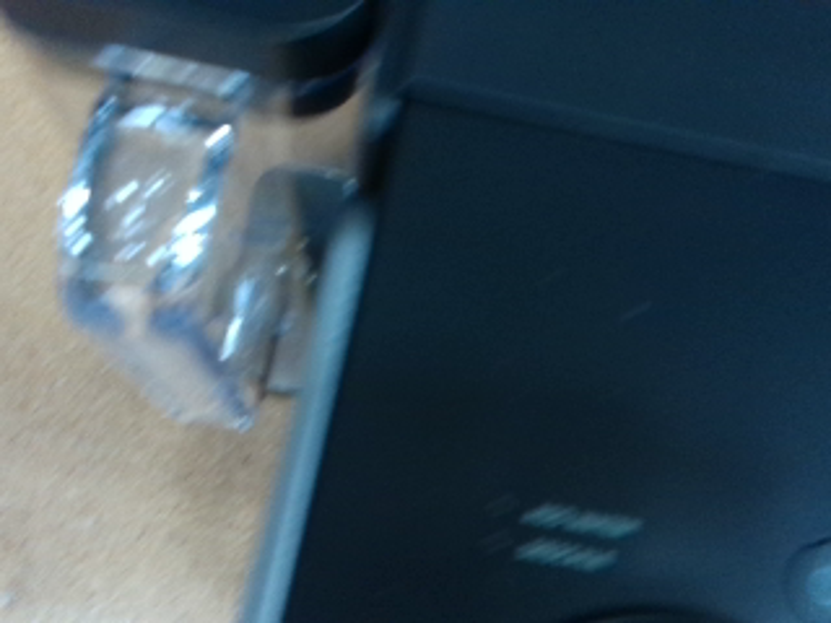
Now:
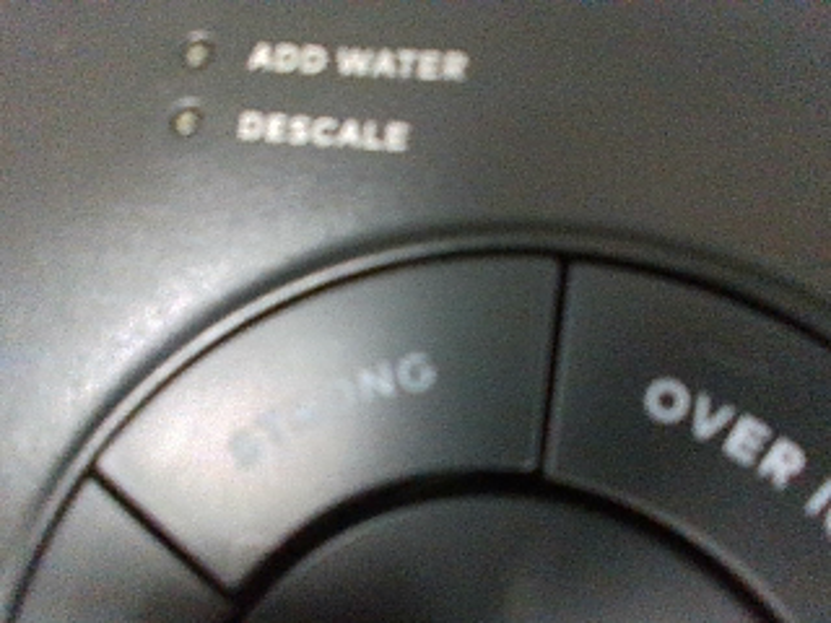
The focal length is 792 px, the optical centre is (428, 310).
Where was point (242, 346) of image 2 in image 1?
out of view
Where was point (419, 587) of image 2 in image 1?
out of view
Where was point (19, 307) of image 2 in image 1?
out of view
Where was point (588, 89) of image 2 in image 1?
[696, 543]
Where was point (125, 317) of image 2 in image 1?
out of view
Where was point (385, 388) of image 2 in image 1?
out of view
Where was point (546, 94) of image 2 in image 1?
[679, 543]
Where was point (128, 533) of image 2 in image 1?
out of view
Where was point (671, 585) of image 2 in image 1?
out of view
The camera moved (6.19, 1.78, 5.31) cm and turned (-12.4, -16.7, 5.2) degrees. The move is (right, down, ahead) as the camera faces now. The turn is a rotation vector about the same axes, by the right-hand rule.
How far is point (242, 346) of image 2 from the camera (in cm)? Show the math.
Same point in image 1: out of view, so can't triangulate
Depth by eye ~ 5.0 cm
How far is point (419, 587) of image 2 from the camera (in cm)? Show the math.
Same point in image 1: out of view, so can't triangulate
Depth by eye ~ 4.6 cm
